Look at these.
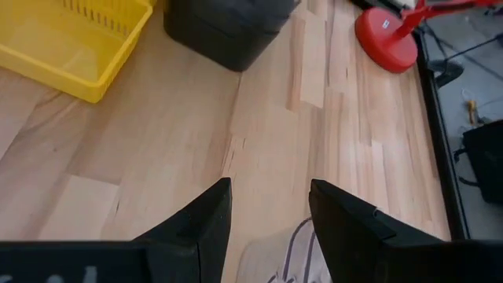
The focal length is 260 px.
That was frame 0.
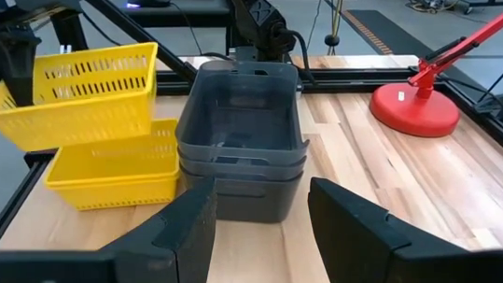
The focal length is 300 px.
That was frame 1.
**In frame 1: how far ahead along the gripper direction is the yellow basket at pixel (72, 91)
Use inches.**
Approx. 10.4 inches.

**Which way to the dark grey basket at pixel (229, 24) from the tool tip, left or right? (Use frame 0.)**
Left.

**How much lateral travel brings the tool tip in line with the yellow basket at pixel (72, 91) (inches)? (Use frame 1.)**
8.4 inches to the left.

